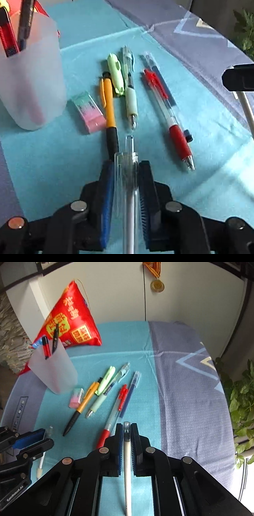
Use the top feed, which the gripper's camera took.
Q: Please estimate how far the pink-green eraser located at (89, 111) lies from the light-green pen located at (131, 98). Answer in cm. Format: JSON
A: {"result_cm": 4.8}
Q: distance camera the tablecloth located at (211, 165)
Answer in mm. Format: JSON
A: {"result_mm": 189}
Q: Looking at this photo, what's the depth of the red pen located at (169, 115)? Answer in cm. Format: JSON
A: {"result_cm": 22.1}
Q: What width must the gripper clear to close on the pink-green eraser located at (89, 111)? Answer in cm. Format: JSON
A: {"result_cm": 2.1}
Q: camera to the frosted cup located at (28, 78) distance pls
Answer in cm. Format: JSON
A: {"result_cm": 14.6}
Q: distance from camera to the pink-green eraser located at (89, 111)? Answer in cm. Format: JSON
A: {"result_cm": 20.3}
